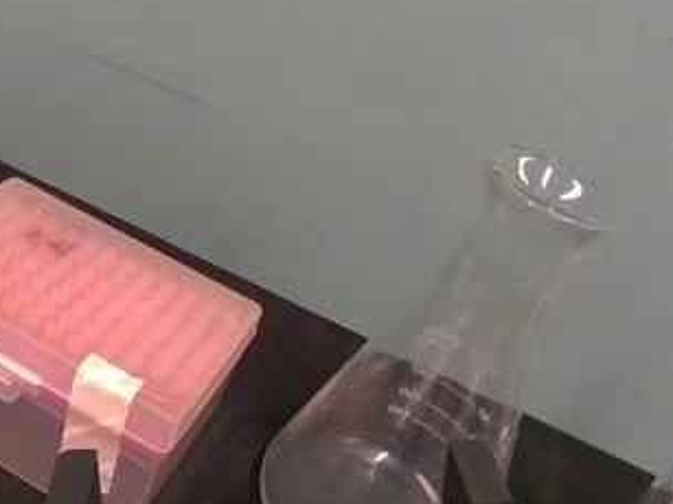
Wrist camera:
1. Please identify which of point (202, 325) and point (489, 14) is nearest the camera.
point (202, 325)
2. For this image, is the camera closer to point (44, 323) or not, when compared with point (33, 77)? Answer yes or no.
yes
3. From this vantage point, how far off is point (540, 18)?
approximately 60.2 cm
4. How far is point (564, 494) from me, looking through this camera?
approximately 39.6 cm
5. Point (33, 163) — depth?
approximately 73.6 cm
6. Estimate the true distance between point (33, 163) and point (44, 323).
approximately 50.4 cm
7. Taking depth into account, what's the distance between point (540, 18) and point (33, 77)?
approximately 40.8 cm
